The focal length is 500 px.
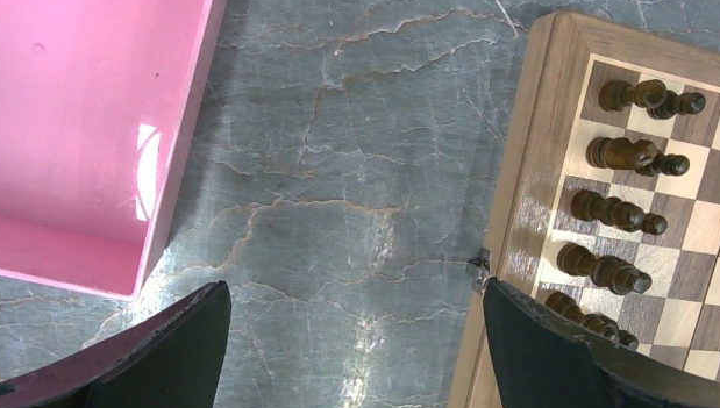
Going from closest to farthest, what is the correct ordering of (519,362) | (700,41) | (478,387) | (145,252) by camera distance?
(519,362)
(145,252)
(478,387)
(700,41)

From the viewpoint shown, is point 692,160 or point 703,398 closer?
point 703,398

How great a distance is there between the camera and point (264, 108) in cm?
25.8

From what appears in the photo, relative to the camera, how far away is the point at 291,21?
25.5 centimetres

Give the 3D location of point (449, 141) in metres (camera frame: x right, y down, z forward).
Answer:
(0.050, -0.035, 0.282)

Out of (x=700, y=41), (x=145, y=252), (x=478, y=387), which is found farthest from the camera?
(x=700, y=41)

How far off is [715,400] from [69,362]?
0.327ft

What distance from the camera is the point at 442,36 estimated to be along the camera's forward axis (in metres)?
0.272

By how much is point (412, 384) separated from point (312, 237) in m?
0.112

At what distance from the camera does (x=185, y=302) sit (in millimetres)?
120

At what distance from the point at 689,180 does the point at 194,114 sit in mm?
275

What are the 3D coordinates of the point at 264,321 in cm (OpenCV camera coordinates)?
(-5.3, 6.5, 27.5)

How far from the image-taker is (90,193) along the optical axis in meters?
0.242

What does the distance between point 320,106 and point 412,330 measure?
14.0cm

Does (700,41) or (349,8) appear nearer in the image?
(349,8)

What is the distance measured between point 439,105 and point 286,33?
8.9cm

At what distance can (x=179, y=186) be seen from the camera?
0.825 ft

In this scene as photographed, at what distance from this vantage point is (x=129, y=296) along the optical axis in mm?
183

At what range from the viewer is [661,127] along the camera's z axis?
0.281 metres

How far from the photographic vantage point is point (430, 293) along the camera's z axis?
11.57 inches

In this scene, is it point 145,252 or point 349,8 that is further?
point 349,8

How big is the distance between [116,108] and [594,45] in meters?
0.242

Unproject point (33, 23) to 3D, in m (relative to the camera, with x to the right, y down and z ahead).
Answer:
(-0.146, -0.080, 0.227)
